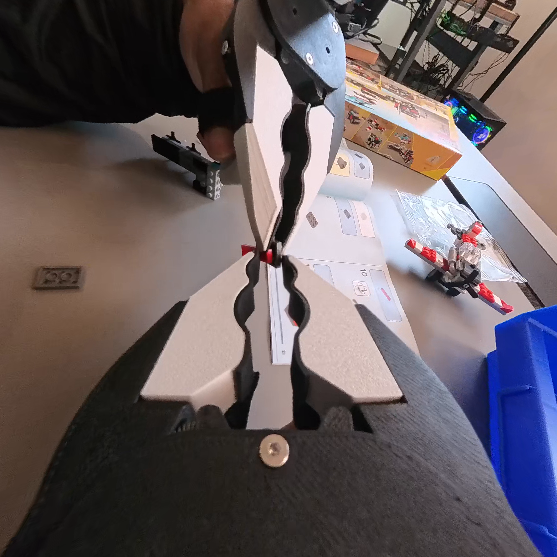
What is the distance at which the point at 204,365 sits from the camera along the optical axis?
7.1 cm

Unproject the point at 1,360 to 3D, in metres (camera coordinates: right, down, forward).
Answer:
(-0.154, 0.046, 0.137)

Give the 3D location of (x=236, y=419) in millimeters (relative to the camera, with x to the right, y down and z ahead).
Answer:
(-26, 87, 154)

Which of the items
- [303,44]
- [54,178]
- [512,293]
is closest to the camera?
[303,44]

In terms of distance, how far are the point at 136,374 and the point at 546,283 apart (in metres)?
0.464

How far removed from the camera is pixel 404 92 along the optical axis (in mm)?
448

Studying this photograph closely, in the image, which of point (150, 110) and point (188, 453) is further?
point (150, 110)

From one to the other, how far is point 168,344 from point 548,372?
0.243 metres

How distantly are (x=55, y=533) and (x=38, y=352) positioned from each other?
0.484 ft

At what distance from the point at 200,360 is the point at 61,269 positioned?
0.538 feet

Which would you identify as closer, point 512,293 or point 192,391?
point 192,391

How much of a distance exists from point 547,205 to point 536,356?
108.11 inches

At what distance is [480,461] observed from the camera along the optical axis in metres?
0.054

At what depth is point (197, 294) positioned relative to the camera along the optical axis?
0.322 feet

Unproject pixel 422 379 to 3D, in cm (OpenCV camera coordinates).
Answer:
(4.0, 2.8, 7.1)

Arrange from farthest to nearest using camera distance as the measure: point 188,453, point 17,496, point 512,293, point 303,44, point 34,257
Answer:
1. point 512,293
2. point 34,257
3. point 303,44
4. point 17,496
5. point 188,453

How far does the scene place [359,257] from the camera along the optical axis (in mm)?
257

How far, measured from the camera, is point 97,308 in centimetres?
16.5

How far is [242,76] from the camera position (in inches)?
4.78

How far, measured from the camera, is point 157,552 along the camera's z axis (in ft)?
0.126

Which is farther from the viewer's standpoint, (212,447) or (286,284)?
(286,284)

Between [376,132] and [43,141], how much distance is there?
40.2cm

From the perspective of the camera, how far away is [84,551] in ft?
0.124
